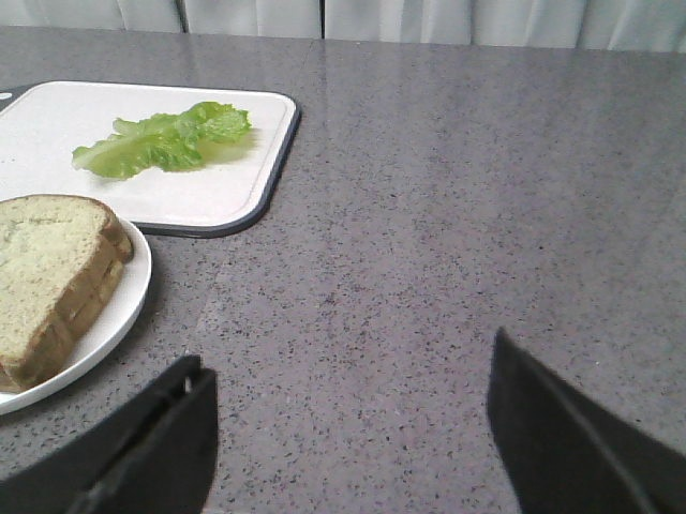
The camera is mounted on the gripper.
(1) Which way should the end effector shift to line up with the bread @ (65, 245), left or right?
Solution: left
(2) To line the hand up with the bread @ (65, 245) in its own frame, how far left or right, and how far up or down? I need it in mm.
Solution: left: 182; down: 51
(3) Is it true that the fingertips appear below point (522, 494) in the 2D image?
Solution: no
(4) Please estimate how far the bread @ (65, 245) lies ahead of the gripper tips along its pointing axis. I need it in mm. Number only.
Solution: 223
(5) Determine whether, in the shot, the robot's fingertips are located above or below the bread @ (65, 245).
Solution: below
